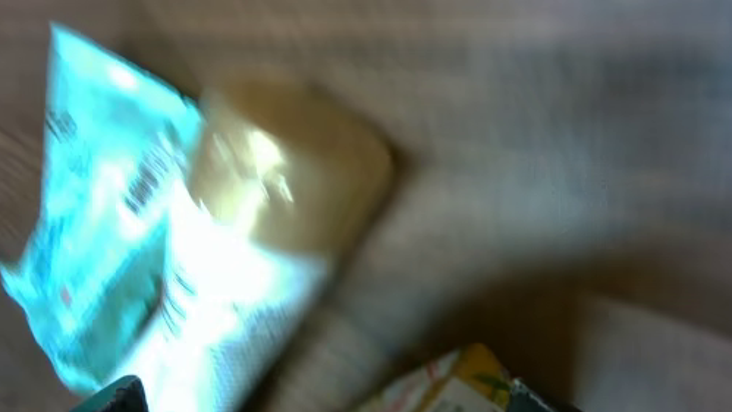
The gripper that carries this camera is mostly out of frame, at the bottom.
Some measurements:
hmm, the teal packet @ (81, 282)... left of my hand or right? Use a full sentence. Compared with the jaws, the teal packet @ (81, 282) is off to the left.
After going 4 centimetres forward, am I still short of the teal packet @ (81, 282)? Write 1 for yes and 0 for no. 1
